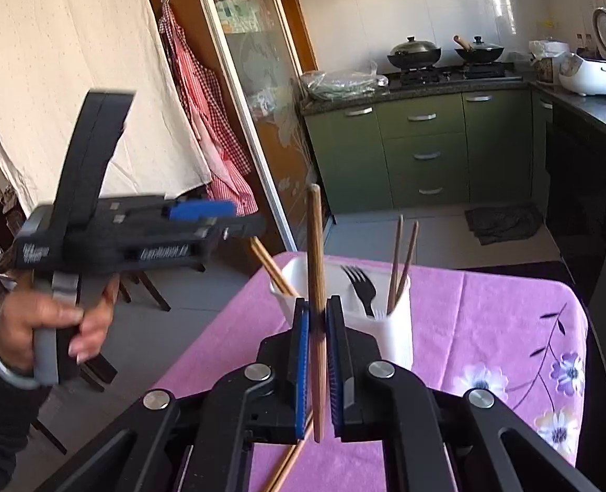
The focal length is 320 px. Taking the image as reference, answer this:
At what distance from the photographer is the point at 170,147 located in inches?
48.22

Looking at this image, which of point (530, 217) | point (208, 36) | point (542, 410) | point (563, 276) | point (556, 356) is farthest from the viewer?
point (530, 217)

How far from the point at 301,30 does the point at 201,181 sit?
1321mm

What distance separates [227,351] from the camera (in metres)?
0.498

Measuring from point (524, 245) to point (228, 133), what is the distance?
1555 mm

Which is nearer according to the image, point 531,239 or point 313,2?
point 531,239

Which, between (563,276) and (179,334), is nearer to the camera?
(563,276)

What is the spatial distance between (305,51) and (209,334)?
1.939 m

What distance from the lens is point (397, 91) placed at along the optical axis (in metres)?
1.499

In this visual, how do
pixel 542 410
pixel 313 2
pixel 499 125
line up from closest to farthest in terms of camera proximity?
pixel 542 410, pixel 499 125, pixel 313 2

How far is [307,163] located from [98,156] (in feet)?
5.601

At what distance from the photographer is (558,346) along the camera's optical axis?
0.309 m

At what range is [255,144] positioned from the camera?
4.073ft

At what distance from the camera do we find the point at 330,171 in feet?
6.153

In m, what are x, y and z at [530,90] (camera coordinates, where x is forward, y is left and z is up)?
(1.190, -1.158, 0.782)

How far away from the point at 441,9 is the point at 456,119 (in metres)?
0.844

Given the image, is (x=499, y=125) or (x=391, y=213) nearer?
(x=499, y=125)

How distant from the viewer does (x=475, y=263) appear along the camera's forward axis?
1448 mm

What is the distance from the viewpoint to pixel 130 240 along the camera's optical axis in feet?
0.509

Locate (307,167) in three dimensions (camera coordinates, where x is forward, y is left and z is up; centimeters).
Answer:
(179.1, -2.3, 44.5)

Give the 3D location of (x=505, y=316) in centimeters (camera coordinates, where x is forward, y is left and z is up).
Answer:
(38.4, -28.5, -10.4)

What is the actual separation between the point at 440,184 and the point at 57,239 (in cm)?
185.9

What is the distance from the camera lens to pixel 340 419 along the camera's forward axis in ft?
0.230
